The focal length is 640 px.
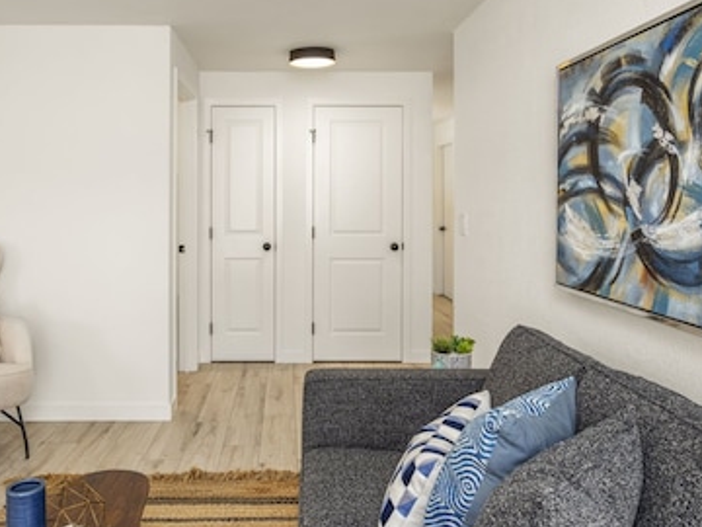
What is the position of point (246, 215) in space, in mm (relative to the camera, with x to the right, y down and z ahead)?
(-828, -377, 4979)

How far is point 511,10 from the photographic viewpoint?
2.83 m

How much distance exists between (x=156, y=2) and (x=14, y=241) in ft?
5.24

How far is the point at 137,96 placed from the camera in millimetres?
3582

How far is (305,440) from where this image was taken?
87.1 inches

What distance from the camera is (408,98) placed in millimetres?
4988

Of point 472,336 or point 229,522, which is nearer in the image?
point 229,522

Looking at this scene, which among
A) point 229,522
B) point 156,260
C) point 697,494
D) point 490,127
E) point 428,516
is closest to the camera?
point 697,494

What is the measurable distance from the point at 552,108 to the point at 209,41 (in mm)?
2385

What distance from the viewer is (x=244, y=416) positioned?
3.82 metres

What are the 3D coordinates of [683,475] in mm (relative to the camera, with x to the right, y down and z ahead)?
(527, 337, 1113)

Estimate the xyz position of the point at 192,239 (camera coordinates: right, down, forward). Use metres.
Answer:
(-1.21, -0.19, 4.78)

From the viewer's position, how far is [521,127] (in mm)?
2738

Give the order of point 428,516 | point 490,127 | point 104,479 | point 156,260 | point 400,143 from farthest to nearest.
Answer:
point 400,143 > point 156,260 > point 490,127 > point 104,479 > point 428,516

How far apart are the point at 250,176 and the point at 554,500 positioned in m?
4.25

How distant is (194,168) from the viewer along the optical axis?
186 inches

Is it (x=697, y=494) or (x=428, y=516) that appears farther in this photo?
(x=428, y=516)

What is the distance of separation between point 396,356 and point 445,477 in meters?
3.88

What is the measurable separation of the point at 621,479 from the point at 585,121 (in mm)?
1291

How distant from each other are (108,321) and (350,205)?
2.14 metres

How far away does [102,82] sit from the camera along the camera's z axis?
3553 mm

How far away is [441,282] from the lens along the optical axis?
9.01 meters

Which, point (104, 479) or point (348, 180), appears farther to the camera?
point (348, 180)
